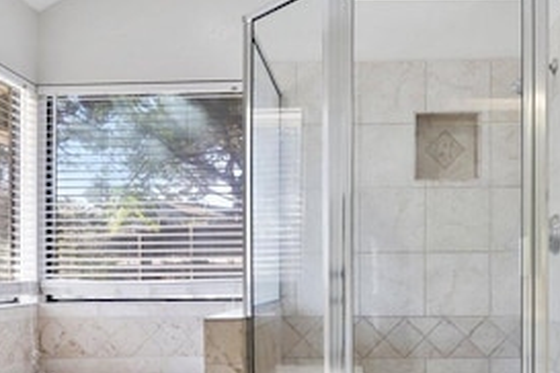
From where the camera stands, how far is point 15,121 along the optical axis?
297 cm

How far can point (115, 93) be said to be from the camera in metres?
3.02

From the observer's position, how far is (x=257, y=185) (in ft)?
7.04

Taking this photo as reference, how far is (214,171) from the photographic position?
2.92 m

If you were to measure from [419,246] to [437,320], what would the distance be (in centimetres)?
28

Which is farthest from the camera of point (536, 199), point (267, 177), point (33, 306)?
point (33, 306)

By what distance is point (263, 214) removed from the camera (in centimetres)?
211

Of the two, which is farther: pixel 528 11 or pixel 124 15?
pixel 124 15

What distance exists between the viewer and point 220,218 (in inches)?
113

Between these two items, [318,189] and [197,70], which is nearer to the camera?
[318,189]

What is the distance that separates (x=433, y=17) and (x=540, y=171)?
23.8 inches

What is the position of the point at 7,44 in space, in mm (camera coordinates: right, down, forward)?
(-1202, -611, 2857)

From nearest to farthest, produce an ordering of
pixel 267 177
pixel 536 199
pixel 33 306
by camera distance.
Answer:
pixel 536 199
pixel 267 177
pixel 33 306

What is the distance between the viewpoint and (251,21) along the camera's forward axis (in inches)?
88.0

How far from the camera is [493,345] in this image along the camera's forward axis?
1.93 metres

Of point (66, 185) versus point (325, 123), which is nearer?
point (325, 123)

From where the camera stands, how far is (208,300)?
2818mm

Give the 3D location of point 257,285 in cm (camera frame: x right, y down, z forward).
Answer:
(-8, 36, 208)

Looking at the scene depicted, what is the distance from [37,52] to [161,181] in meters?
0.86

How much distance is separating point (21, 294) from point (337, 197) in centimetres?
176

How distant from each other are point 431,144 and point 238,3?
128cm

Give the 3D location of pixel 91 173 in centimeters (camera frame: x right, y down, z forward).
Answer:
(-91, -5, 300)

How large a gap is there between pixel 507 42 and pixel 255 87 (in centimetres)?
87
